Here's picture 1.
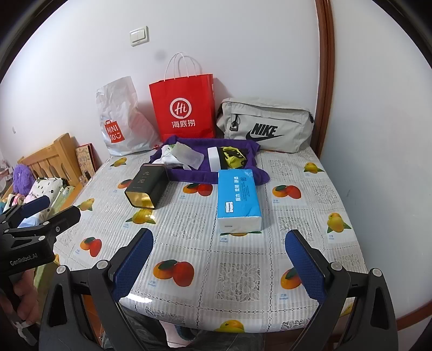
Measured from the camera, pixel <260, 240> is 32.8 centimeters away.
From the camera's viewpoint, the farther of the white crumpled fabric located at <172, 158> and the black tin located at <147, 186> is the white crumpled fabric.
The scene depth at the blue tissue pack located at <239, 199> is 34.1 centimeters.
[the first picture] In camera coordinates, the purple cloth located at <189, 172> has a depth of 46.5 centimeters.
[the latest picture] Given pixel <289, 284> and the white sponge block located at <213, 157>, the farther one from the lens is the white sponge block located at <213, 157>.
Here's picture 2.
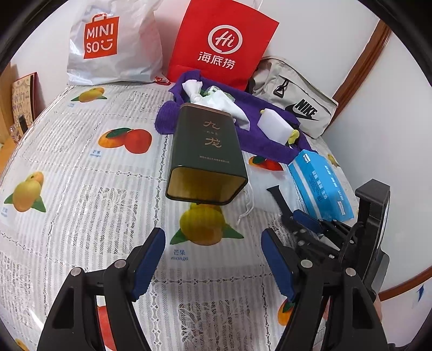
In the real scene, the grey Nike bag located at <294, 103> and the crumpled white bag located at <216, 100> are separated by 31.1 centimeters, point to point.
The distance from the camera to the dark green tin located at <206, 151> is 16.5 centimeters.
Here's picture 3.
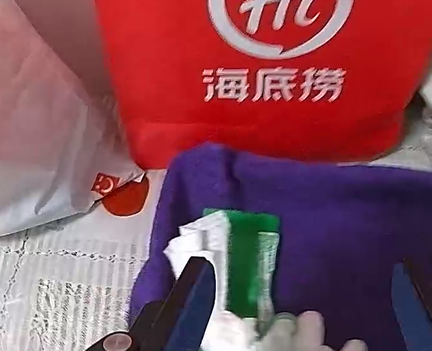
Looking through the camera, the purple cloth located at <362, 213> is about 29.5 centimeters away.
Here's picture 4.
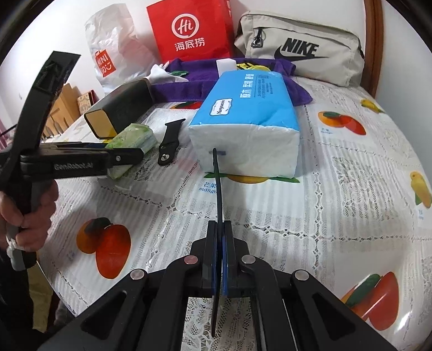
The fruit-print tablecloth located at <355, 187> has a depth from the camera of 12.8 centimeters.
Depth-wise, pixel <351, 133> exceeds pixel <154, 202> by 2.7 centimeters.
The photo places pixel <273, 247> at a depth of 11.0 centimeters.
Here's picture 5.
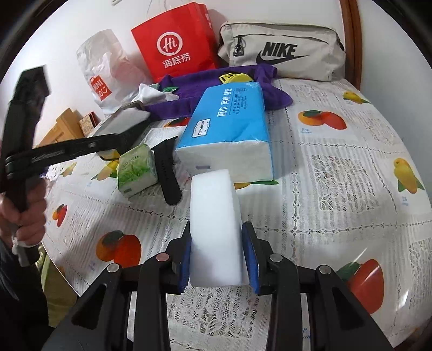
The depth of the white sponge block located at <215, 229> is 9.7 centimeters.
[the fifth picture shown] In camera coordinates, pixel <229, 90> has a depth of 20.1 centimeters.
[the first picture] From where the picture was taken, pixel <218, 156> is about 47.4 centimeters away.
